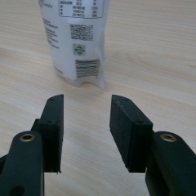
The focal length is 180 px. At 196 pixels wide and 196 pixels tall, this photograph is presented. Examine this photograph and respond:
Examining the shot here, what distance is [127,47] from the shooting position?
0.914ft

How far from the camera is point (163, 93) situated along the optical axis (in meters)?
0.216

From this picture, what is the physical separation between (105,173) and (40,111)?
9.6 centimetres

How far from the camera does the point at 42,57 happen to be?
0.859 ft

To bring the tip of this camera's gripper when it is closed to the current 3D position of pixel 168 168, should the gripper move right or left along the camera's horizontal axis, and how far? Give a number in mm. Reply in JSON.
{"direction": "right", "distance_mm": 29}

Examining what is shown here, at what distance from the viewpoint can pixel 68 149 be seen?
16.5 cm

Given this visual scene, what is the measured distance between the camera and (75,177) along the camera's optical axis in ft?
0.489

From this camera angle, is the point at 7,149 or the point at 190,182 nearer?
the point at 190,182

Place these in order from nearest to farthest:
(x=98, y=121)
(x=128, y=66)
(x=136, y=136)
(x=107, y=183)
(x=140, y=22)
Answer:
(x=136, y=136) < (x=107, y=183) < (x=98, y=121) < (x=128, y=66) < (x=140, y=22)

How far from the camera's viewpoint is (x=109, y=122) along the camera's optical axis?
0.615ft

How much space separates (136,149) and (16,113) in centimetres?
15.7

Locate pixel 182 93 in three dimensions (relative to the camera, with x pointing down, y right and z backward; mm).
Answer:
(-5, 94, -216)

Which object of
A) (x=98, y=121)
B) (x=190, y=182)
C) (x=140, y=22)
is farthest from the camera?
(x=140, y=22)

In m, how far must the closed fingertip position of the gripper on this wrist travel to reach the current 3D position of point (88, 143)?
0.069

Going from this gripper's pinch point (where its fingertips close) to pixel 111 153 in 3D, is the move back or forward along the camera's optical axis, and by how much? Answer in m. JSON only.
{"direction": "forward", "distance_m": 0.053}

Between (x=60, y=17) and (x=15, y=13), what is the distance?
28.9 centimetres

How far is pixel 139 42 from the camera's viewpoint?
290mm

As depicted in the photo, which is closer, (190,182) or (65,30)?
(190,182)

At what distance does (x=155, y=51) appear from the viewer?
271 millimetres

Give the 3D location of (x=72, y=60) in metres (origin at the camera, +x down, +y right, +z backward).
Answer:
(-0.039, -0.028, -0.186)

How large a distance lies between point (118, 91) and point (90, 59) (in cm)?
5.5

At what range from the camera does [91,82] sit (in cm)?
22.1

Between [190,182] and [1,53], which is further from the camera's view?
[1,53]

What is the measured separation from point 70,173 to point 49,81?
0.403ft

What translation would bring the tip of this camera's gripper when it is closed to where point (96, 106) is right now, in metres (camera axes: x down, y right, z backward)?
(0.003, 0.006, -0.088)

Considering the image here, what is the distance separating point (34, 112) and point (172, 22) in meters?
0.286

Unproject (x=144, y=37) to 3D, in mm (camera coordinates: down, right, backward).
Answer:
(-98, 74, -299)
